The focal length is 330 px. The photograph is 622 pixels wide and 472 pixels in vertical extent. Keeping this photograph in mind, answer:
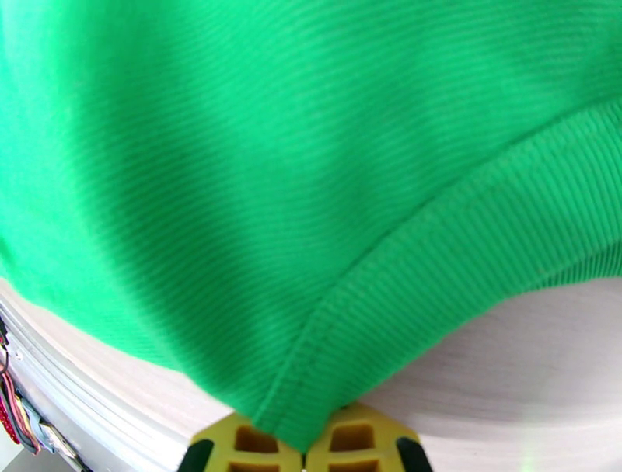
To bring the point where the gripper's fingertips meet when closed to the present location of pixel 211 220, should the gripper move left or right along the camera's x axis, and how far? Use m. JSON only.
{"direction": "left", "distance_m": 0.022}

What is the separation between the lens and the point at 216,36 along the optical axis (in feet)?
0.17

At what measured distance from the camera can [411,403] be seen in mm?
81

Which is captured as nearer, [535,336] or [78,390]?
[535,336]

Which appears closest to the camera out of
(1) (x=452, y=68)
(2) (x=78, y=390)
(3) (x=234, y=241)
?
(1) (x=452, y=68)

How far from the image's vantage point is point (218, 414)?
0.365ft

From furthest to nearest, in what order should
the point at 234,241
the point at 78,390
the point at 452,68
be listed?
the point at 78,390 → the point at 234,241 → the point at 452,68

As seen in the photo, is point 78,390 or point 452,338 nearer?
point 452,338

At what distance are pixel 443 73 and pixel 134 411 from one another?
20.0cm

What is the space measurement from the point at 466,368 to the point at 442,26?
0.08 meters

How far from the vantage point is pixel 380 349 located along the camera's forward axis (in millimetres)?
68

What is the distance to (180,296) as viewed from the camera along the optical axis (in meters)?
0.07

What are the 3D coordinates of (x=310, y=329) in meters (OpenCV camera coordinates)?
(0.000, 0.019, 0.068)

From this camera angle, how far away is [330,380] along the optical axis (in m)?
0.07

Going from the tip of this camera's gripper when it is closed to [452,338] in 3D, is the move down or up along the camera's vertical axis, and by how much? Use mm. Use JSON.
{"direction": "up", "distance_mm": 25}

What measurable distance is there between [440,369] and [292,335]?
1.54 inches

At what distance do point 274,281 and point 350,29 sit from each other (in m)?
0.05

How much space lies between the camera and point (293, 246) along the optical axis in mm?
65

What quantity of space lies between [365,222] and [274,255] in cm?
2.0

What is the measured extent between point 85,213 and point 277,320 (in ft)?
0.17

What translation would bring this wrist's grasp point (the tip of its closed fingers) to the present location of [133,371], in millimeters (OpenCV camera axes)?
(-81, 10, 31)

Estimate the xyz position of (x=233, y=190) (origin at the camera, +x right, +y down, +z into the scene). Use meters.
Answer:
(-0.015, -0.010, 0.063)

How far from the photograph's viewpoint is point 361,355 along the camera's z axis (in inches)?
2.70

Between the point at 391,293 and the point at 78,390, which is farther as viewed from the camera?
the point at 78,390

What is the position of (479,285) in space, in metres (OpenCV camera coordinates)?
(0.034, 0.009, 0.058)

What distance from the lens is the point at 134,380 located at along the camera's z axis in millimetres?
125

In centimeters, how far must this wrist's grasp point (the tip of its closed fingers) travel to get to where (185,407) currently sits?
6.6
